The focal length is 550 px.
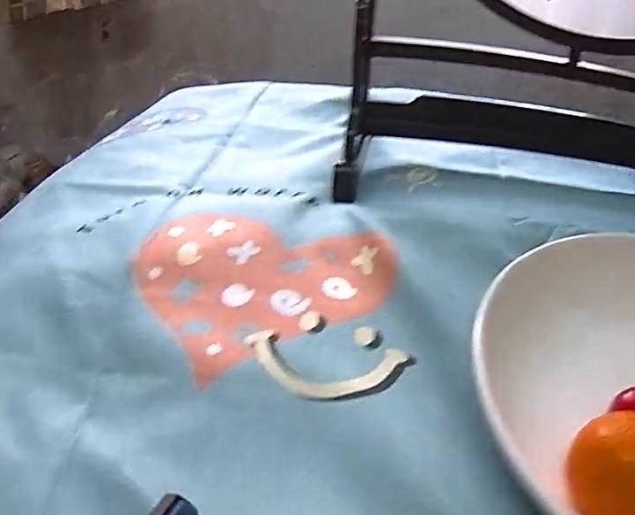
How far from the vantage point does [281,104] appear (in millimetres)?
584

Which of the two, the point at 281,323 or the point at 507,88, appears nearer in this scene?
the point at 281,323

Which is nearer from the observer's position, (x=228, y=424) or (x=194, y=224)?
(x=228, y=424)

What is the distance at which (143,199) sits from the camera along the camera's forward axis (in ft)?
1.266

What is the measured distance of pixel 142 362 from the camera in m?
0.258

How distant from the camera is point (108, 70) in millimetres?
1114

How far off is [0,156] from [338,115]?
827 mm

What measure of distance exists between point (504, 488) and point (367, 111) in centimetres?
32.8

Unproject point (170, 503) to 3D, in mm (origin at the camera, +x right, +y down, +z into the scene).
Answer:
(-33, 50, 103)

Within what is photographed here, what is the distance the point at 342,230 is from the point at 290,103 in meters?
0.282

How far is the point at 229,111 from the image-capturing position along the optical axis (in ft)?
1.872

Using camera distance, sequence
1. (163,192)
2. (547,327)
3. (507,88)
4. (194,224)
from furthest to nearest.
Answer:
(507,88) → (163,192) → (194,224) → (547,327)

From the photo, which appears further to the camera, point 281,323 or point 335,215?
point 335,215

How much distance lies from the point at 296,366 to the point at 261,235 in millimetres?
113

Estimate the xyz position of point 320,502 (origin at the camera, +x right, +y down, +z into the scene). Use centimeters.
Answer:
(-0.1, 9.4, 19.6)

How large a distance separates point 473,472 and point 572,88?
0.974m

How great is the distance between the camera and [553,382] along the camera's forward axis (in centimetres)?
23.8

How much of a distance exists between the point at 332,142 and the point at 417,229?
17.8 centimetres

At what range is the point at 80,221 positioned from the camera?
0.358 m

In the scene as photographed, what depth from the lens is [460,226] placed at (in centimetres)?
35.3

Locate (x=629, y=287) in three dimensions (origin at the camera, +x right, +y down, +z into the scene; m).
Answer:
(0.186, 0.013, 0.289)

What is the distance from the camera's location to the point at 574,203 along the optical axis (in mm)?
399

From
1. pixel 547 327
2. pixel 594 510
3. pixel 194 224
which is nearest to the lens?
pixel 594 510
